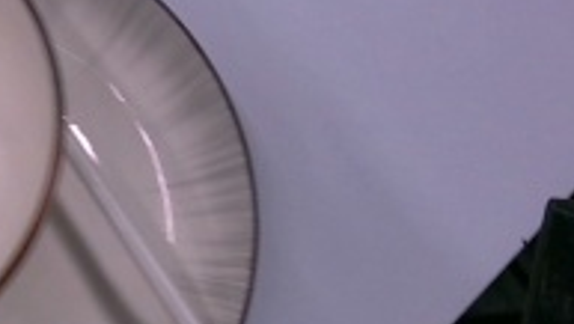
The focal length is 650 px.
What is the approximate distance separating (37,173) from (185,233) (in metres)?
0.071

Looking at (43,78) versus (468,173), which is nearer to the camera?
(43,78)

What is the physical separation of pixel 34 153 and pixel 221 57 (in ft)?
0.343

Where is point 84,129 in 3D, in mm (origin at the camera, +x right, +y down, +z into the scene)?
(-66, -11, 205)

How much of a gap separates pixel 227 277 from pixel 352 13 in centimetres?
12.3

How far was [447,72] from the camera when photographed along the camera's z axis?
0.277m

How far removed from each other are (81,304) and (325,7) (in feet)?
0.479

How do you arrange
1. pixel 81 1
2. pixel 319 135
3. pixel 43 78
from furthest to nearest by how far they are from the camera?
pixel 319 135 → pixel 81 1 → pixel 43 78

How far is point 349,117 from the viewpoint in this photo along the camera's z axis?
0.836 feet

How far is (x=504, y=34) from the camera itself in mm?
293

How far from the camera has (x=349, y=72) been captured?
259 millimetres

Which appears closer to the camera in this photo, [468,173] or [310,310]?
[310,310]

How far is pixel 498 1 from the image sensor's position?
295 millimetres

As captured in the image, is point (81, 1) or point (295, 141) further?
point (295, 141)

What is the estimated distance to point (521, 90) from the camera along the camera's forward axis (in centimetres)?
29.1

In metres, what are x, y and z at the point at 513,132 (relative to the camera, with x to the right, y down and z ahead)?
(0.089, -0.012, 0.285)

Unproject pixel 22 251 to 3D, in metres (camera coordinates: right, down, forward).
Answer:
(-0.056, 0.019, 0.129)

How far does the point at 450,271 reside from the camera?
0.261 metres

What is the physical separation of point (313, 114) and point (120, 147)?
77 millimetres

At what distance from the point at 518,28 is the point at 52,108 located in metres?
0.221

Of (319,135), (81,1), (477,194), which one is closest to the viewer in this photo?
(81,1)

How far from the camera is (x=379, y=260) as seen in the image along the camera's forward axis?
0.818 feet

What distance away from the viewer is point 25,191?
5.71 inches
